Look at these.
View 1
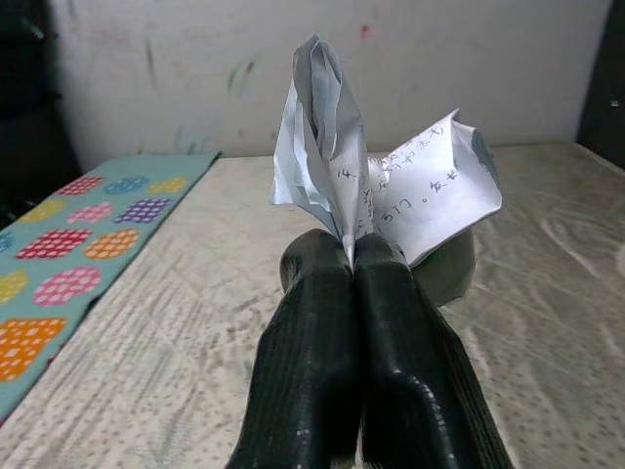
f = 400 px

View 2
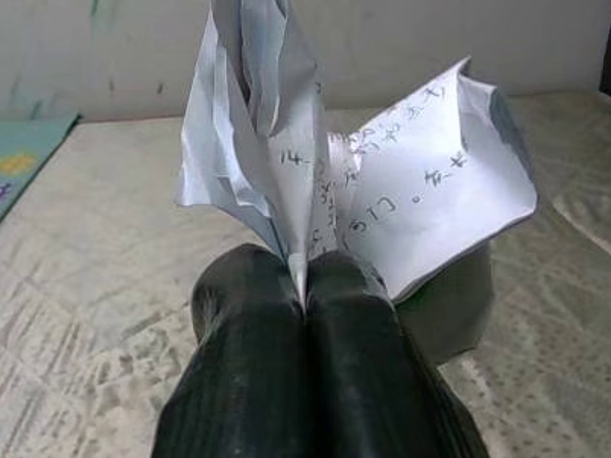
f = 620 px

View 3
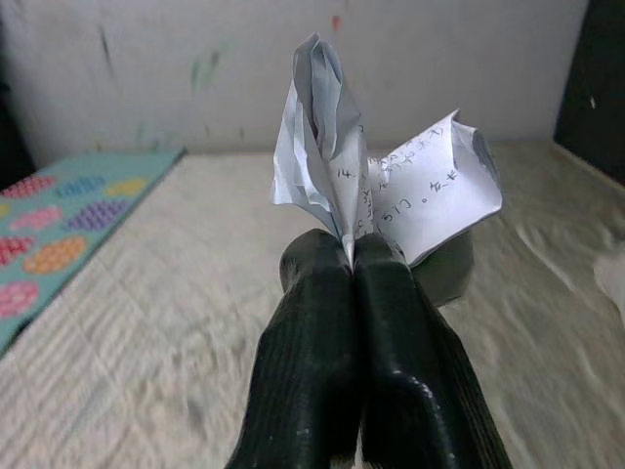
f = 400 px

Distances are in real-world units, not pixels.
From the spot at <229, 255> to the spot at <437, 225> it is 29.0 inches.
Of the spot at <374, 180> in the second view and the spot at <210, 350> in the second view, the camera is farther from the spot at <374, 180> in the second view.
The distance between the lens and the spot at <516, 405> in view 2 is 25.3 inches.
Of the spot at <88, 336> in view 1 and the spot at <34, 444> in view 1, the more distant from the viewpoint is the spot at <88, 336> in view 1.
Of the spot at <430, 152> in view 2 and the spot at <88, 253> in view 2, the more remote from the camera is the spot at <88, 253> in view 2.
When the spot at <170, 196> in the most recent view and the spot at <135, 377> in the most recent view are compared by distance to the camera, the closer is the spot at <135, 377> in the most recent view.
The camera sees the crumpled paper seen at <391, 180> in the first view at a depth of 5.2 inches.
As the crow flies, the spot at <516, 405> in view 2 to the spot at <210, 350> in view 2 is 25.2 inches.
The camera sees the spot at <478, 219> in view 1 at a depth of 4.5 inches.
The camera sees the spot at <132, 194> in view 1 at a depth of 46.6 inches.
